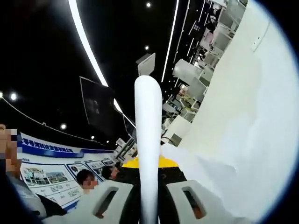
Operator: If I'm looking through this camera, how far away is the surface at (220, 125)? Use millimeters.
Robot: 199
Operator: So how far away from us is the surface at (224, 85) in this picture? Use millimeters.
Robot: 305
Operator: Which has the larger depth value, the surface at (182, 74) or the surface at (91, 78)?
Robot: surface at (182, 74)
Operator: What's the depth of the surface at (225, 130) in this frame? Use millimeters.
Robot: 168
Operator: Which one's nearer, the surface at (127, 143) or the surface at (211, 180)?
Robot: surface at (211, 180)
